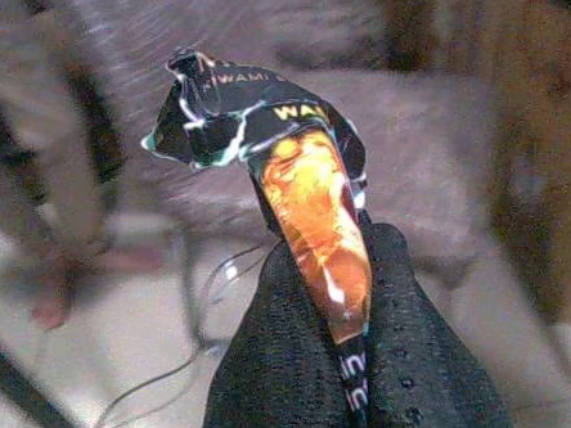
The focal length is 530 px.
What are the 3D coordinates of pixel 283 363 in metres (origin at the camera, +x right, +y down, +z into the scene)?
(0.000, 0.018, 0.063)

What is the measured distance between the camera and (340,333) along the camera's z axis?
68mm

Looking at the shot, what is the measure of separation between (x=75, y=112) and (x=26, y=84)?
87 mm

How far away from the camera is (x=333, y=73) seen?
0.885 m

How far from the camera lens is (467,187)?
0.656m

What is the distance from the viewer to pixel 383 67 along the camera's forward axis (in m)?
1.031

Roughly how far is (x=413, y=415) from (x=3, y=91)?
0.938 metres

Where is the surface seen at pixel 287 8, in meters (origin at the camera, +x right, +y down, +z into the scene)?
(0.003, -0.433, 1.101)

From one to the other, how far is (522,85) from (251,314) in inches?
38.35

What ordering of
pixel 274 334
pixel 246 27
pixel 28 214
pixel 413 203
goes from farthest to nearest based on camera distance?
pixel 28 214, pixel 246 27, pixel 413 203, pixel 274 334

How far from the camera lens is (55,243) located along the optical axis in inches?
43.40

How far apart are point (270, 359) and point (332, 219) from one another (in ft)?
0.071

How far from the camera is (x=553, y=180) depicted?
86.9cm

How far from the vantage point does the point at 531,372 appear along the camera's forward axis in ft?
2.945

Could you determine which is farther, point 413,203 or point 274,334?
point 413,203

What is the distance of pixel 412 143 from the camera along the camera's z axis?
718 millimetres

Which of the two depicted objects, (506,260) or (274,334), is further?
(506,260)

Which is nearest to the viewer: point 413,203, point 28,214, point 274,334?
point 274,334

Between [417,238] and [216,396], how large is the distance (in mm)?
558

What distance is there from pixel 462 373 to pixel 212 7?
31.39 inches

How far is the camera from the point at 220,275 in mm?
1134

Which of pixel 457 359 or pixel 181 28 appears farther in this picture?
pixel 181 28

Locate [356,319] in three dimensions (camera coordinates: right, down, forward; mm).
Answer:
(9, 14, 68)
